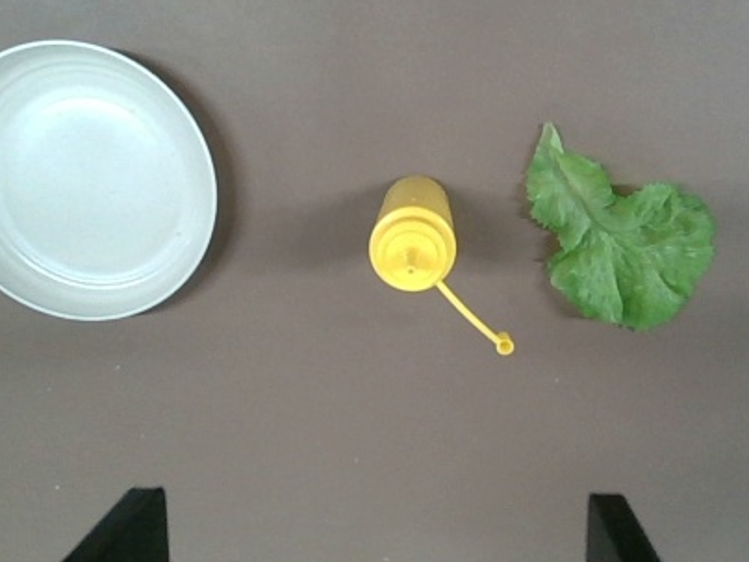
Query: Is the leaf the wrong answer to 'which is more to the right in this image, the leaf or the yellow squeeze bottle seen at 412,243?'
Result: No.
Query: For someone standing behind the camera and facing the same way, is the yellow squeeze bottle seen at 412,243 to their right or left of the leaf?
Result: Left.
